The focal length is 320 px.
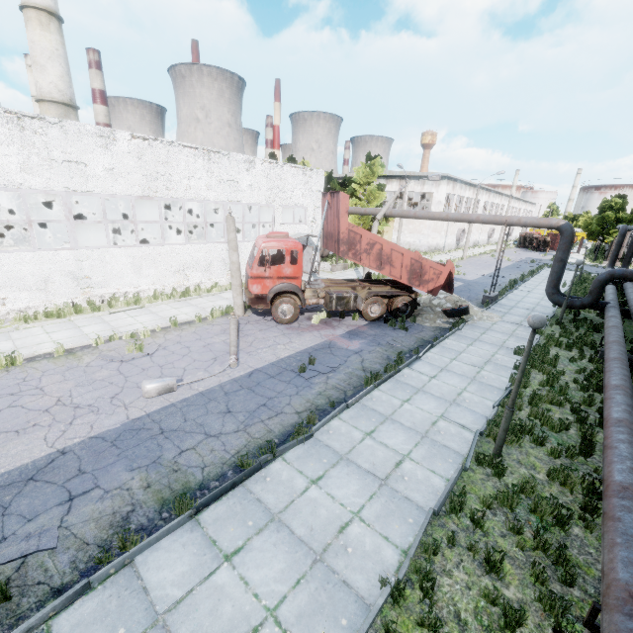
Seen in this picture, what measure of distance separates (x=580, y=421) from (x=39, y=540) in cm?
1209

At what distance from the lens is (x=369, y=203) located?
96.9ft

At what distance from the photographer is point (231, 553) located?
4949 millimetres

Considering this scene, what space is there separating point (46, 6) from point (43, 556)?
3798 cm

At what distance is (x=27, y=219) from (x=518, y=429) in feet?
62.4

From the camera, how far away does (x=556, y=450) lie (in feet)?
23.9

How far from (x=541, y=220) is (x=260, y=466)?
19175mm

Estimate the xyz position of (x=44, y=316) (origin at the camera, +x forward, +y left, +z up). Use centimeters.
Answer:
(1384, 1191, 2)

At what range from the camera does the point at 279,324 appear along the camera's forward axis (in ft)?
47.6

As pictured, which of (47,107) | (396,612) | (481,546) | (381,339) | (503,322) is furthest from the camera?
(47,107)

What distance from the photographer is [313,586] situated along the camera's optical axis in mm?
4590

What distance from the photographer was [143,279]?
17.0m

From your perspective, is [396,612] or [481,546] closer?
[396,612]

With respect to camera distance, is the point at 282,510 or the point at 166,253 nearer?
the point at 282,510

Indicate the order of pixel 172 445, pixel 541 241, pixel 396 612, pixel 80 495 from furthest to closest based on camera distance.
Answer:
pixel 541 241 > pixel 172 445 > pixel 80 495 > pixel 396 612

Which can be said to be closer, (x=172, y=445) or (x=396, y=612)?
(x=396, y=612)

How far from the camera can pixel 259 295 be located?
1369 centimetres

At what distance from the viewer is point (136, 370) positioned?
32.7 feet

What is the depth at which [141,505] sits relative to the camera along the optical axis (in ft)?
18.4

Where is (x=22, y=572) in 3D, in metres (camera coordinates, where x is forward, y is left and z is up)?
(4.54, 4.22, -3.67)

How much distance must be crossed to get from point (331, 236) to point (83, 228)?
2217 centimetres

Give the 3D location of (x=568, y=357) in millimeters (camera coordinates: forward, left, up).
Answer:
(12930, -10283, -1677)

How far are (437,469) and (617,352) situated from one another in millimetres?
8288
